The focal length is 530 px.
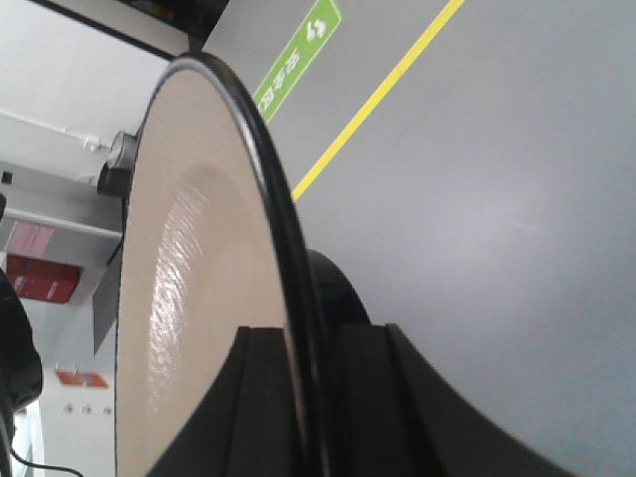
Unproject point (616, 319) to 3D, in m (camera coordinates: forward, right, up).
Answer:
(1.091, 0.597, -0.163)

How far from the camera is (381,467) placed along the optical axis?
7.2 centimetres

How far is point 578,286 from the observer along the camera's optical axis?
1156 millimetres

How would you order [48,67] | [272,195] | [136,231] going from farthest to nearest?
1. [48,67]
2. [136,231]
3. [272,195]

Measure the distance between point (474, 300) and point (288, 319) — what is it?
129.9cm

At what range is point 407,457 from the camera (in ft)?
0.24

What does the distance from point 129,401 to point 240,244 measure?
0.12m

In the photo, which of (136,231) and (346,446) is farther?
(136,231)

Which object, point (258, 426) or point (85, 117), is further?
point (85, 117)

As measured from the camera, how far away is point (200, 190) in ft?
0.62

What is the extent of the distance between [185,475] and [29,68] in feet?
25.14

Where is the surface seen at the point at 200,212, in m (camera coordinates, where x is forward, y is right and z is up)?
(0.196, -0.043, 0.010)

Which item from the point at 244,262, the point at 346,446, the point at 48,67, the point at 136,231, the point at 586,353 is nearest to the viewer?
the point at 346,446

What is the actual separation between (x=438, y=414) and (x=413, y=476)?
0.035ft

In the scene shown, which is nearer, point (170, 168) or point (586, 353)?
point (170, 168)

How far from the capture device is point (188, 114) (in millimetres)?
166

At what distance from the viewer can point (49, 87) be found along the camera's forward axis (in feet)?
22.21

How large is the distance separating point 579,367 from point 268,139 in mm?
1184

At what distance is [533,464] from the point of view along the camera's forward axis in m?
0.07

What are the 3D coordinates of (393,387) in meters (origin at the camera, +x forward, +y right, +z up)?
(0.088, 0.012, -0.024)

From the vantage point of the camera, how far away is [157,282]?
0.24 meters

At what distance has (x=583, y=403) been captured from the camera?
1.11 meters
